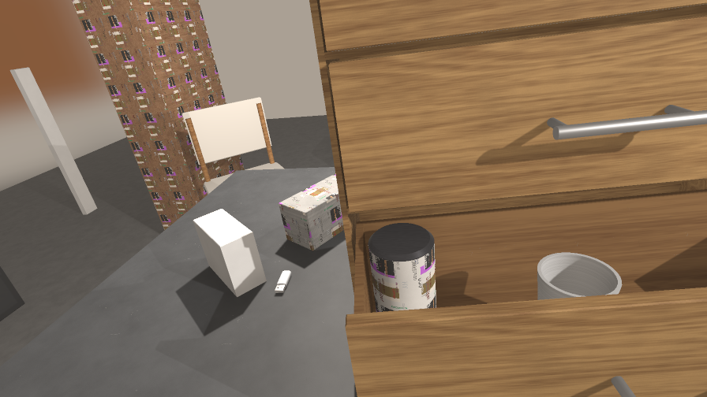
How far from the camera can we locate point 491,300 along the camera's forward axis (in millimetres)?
445

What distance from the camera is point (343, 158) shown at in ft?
1.13

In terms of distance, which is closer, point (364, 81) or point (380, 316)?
point (380, 316)

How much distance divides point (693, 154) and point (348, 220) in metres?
0.33

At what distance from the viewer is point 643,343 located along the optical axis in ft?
0.82

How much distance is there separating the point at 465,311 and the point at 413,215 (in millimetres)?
339

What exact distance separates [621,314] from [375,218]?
376 millimetres

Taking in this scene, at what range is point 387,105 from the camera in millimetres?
322

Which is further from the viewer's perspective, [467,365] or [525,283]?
[525,283]

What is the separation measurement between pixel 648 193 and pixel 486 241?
32.4 cm

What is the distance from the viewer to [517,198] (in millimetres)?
565

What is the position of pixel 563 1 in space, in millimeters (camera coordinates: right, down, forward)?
(161, -151, 284)

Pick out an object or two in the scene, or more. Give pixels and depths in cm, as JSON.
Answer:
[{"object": "plug", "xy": [282, 281], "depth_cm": 52.6}, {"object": "box", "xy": [230, 251], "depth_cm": 49.4}, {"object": "can", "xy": [402, 267], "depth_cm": 34.5}]

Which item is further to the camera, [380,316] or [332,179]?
[332,179]

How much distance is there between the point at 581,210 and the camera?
0.41 meters

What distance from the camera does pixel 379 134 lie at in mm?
333

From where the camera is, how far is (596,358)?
0.842 feet

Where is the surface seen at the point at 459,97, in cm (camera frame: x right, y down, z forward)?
(9.1, -8.7, 31.7)
